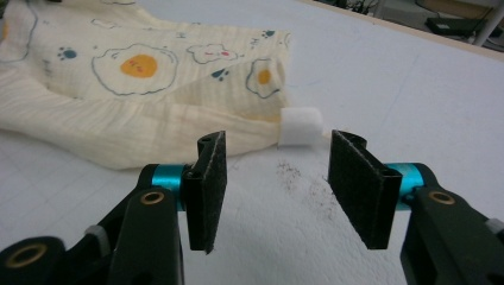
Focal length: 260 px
What would you say the width of the small white tag is? -> I'd put it at 1.2 inches.
What distance is there between the cloth @ (118, 101) and the small white tag @ (300, 126)? -> Just about 5.5 inches.
Let me know the depth of the cloth. -> 7.9 inches.
